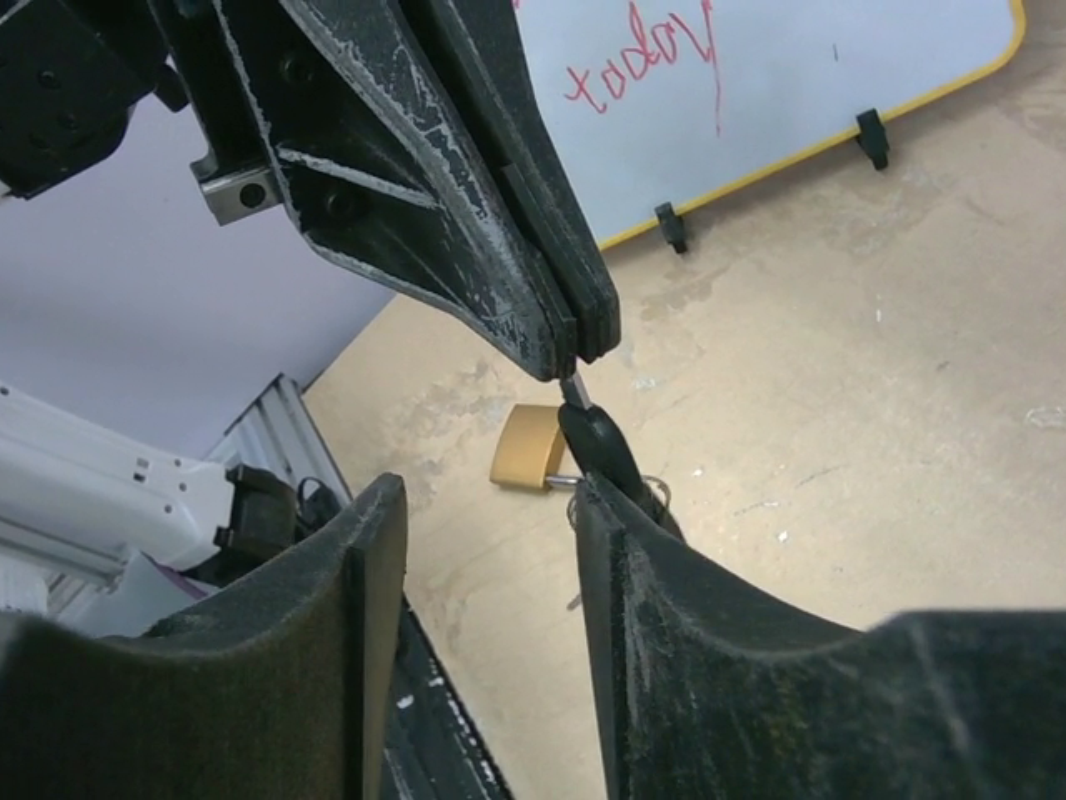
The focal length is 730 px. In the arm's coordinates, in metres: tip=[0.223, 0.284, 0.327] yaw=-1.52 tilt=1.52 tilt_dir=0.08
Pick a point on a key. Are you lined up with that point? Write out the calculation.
Key: at (597, 442)
Where the gripper would land if lowered straight down: (842, 741)
Error right in the image ~ 0.023 m, ignoring height (the point only appears left of the landing spot because of the viewpoint)
Error up in the image ~ 0.004 m
Image right, in the arm's axes = (cos(yaw), sin(yaw)) = (cos(-1.52), sin(-1.52)) = (0.051, -0.999)
Image up, in the arm's axes = (-sin(yaw), cos(yaw)) = (0.999, 0.051)
Move = error right * image right + error up * image up = 0.023 * (0.051, -0.999) + 0.004 * (0.999, 0.051) = (0.005, -0.023) m
Target = tip + move = (0.223, 0.284) + (0.005, -0.023) = (0.228, 0.261) m
Length of the move = sqrt(0.005**2 + (-0.023)**2) = 0.024 m
Lined up (within 0.02 m)? 0.024 >= 0.02, so no
